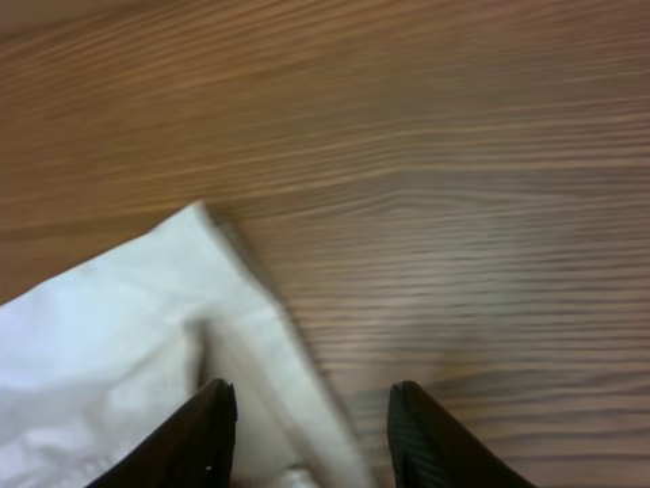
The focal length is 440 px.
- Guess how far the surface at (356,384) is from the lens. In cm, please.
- 22 cm
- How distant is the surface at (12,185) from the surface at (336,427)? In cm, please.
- 28 cm
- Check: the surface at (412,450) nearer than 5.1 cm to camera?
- no
